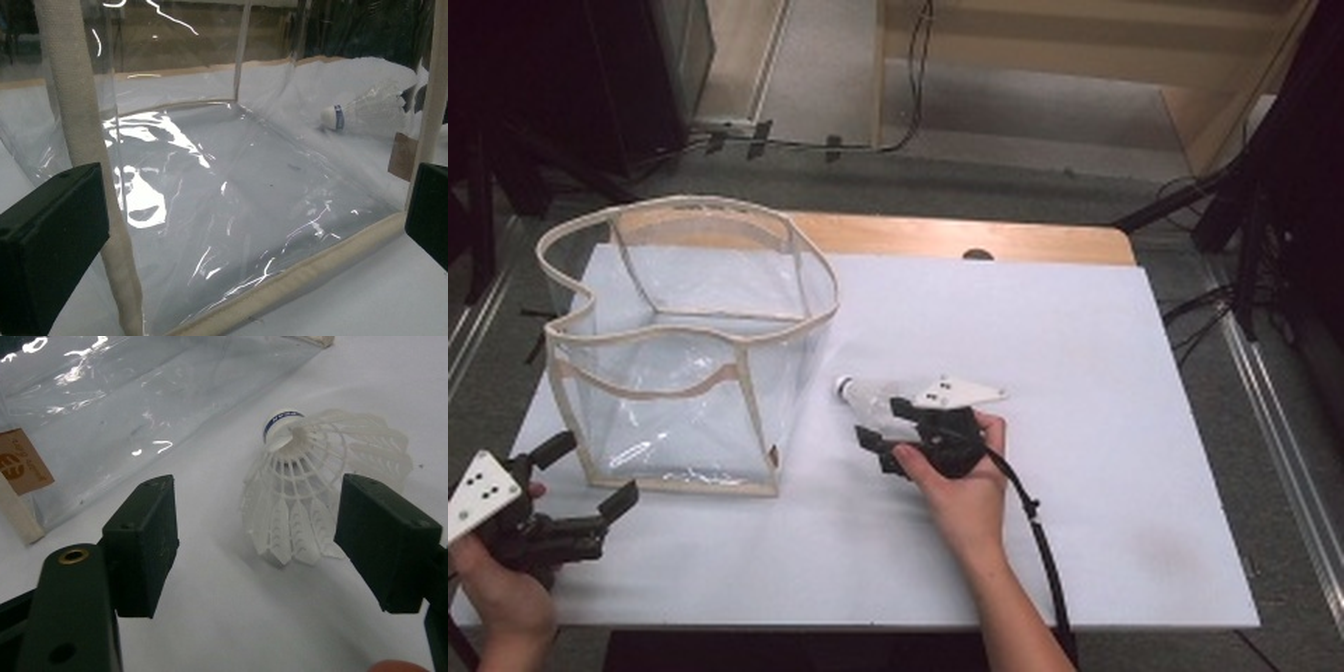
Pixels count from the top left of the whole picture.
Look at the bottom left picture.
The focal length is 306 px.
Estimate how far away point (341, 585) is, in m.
0.119
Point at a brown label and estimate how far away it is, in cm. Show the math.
Position in the image: (16, 462)
Opposite edges: (0, 471), (33, 447)
Size in the image = √((33 - 0)² + (471 - 447)²) = 41 px
Actual size ≈ 1.9 cm
Distance from the camera = focal length · actual size / size in the image = 306 · 1.9 / 41 = 14.2 cm
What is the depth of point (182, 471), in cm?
17.7
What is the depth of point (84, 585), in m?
0.060
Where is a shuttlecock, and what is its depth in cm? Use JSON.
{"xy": [321, 486], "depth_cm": 15.0}
